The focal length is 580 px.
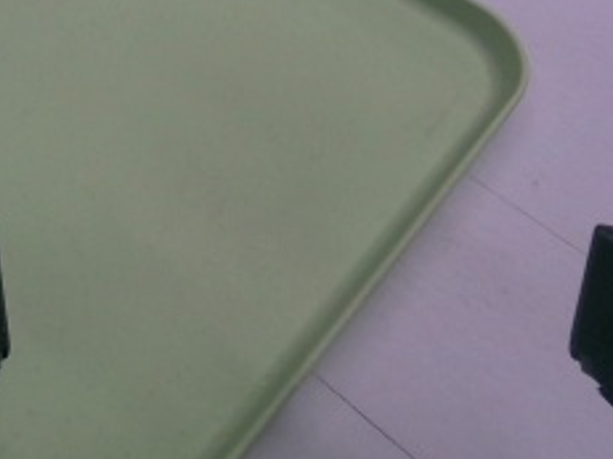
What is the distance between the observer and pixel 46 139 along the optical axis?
18.5 centimetres

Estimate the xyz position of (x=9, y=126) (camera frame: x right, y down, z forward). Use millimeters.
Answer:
(-102, -35, 185)

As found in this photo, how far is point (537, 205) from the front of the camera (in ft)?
0.679

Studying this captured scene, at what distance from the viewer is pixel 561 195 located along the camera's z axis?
21.1cm

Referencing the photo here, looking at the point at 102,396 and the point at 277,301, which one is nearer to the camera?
the point at 102,396

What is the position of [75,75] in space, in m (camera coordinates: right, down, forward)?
(-0.083, -0.056, 0.198)

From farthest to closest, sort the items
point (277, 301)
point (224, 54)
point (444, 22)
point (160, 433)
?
point (444, 22), point (224, 54), point (277, 301), point (160, 433)

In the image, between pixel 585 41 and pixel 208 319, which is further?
pixel 585 41

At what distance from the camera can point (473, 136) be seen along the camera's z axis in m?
0.210

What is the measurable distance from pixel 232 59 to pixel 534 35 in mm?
124

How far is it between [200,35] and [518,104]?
0.401 ft

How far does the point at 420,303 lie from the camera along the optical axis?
0.600ft

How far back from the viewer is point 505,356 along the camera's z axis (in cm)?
18.1

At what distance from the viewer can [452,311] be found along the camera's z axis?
184mm

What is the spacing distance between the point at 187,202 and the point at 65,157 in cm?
4.5

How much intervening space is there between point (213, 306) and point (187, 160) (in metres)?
0.051

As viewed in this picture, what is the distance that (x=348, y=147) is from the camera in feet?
0.664

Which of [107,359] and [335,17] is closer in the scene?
[107,359]

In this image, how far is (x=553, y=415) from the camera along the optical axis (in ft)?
0.579

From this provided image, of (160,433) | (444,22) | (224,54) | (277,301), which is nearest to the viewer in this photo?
(160,433)

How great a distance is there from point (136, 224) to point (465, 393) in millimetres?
110

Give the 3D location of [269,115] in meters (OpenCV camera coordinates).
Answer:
(-0.013, -0.040, 0.203)

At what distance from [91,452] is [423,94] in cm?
16.3
